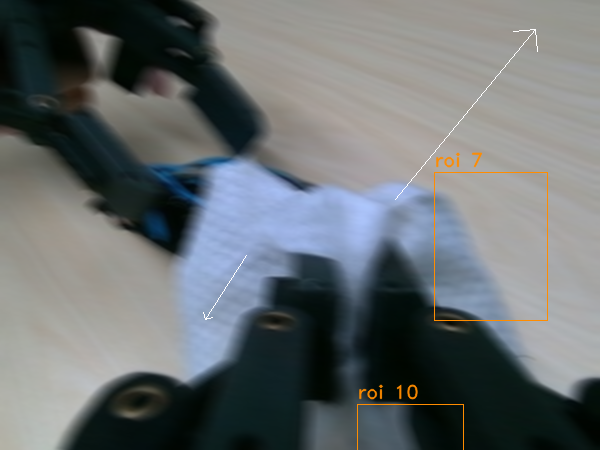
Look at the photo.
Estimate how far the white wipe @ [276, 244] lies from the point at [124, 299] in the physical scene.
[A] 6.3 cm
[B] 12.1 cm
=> B
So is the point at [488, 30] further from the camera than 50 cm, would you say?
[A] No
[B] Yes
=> A
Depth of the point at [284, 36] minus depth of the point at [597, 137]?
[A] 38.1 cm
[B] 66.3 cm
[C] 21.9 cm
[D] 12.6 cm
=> D
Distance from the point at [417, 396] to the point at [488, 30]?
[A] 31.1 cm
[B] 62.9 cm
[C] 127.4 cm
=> A
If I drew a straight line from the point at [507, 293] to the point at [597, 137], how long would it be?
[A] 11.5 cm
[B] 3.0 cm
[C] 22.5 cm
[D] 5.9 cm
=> A
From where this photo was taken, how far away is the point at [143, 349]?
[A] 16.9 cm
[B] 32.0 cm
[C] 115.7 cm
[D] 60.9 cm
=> A
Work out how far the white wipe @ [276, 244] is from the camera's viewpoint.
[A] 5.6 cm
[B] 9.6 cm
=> B
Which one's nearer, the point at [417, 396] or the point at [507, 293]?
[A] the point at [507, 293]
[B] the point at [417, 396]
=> B
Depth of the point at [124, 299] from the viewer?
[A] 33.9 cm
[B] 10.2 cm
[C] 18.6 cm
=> C
